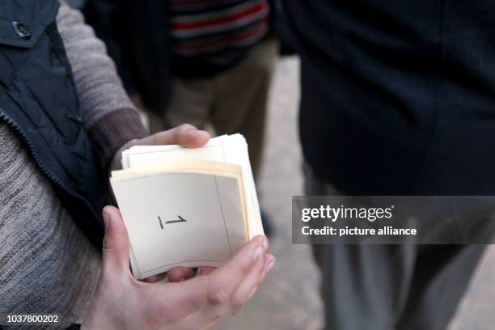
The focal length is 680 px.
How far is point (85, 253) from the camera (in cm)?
68.3
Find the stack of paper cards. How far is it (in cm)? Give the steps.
Location: (186, 204)
Opposite edges: (126, 225), (252, 179)
Size in pixels = √((252 − 126)² + (225 − 179)²) = 134 px
Physical size ≈ 11.0 cm
Depth = focal length × physical size / size in pixels = 680 × 11.0 / 134 = 55.8 cm
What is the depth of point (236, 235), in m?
0.57
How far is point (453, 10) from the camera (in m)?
0.66
